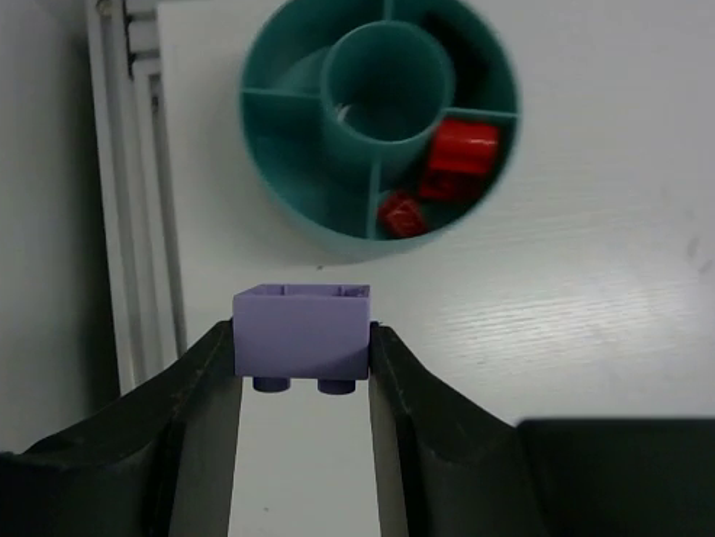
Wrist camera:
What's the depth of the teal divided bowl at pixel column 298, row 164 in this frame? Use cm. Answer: roughly 35 cm
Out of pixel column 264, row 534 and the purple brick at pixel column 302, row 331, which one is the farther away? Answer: pixel column 264, row 534
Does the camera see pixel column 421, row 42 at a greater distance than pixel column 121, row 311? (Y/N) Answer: N
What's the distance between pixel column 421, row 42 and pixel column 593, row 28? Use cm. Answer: roughly 20 cm
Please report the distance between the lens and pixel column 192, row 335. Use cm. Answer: roughly 36 cm
